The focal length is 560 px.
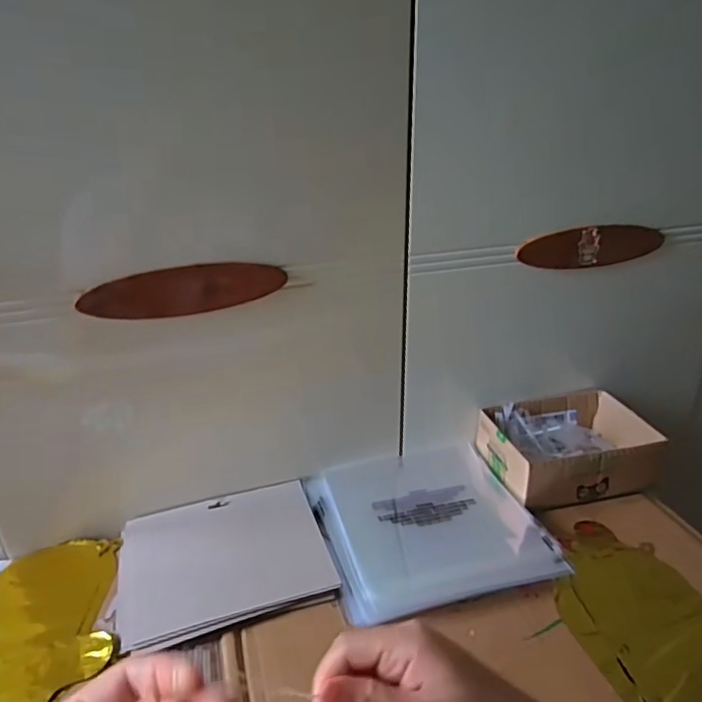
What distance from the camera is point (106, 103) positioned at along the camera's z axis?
0.652m

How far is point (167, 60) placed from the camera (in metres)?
0.675

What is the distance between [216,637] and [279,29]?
679mm

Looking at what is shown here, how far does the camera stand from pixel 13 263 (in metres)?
0.562

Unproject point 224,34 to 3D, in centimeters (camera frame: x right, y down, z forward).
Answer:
(-15.3, -38.3, 68.3)

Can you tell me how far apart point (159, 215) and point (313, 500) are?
38.9cm

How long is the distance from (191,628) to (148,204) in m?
0.472

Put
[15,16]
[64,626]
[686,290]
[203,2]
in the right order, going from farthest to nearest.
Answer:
1. [686,290]
2. [203,2]
3. [15,16]
4. [64,626]

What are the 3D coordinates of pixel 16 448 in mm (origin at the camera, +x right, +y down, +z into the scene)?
(-333, 97, 562)

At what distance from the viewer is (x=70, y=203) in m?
0.627

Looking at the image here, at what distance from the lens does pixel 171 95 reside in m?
0.683

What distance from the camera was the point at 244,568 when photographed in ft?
1.902

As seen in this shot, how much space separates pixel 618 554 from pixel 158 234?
63.3 cm

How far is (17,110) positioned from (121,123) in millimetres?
108

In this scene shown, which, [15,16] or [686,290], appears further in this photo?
[686,290]

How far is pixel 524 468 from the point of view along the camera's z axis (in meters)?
0.636

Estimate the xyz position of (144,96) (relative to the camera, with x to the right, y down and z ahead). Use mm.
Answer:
(-246, -303, 672)

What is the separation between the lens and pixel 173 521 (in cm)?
63.2

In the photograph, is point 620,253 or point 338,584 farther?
point 620,253

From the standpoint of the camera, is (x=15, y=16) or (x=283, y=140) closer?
(x=15, y=16)

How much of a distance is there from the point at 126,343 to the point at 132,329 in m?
0.017

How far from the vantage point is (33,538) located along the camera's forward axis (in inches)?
23.48

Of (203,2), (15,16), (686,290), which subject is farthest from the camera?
(686,290)
